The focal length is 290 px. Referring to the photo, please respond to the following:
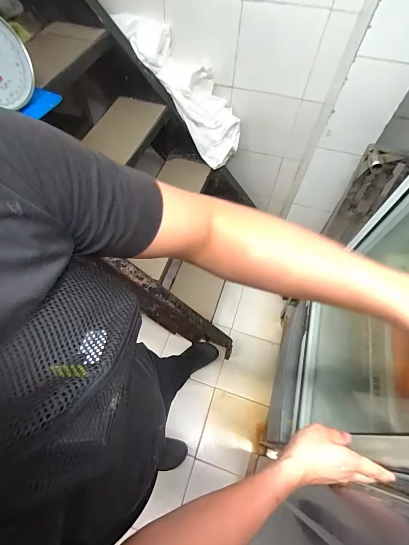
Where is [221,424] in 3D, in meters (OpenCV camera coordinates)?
(0.071, 0.691, 1.352)

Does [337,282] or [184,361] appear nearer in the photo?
[337,282]

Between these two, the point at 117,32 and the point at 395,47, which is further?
the point at 117,32

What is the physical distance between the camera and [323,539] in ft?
3.092

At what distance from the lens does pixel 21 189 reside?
7.42 inches

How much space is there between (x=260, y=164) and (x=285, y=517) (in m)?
1.548

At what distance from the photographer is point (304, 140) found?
1470 mm

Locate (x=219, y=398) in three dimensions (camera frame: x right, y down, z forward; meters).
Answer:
(0.064, 0.598, 1.406)

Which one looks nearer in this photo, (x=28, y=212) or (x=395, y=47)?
(x=28, y=212)

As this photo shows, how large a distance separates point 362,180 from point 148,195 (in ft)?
3.255

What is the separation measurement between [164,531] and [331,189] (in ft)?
3.896

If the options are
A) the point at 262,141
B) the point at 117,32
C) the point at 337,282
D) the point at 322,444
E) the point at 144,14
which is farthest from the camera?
the point at 262,141

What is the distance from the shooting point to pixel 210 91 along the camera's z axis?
51.86 inches

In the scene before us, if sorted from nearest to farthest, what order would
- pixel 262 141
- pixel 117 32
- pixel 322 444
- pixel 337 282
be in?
pixel 337 282, pixel 322 444, pixel 117 32, pixel 262 141

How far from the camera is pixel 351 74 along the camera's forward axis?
90.6cm

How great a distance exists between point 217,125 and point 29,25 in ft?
3.165

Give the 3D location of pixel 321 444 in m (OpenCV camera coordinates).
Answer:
(0.170, 0.253, 0.445)

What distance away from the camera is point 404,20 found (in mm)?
773

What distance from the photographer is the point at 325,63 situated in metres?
1.169

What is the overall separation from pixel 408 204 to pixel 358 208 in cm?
49.6

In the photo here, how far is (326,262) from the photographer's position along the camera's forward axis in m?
0.287

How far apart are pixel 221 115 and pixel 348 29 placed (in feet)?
1.797

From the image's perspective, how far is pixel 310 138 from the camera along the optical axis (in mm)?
1448
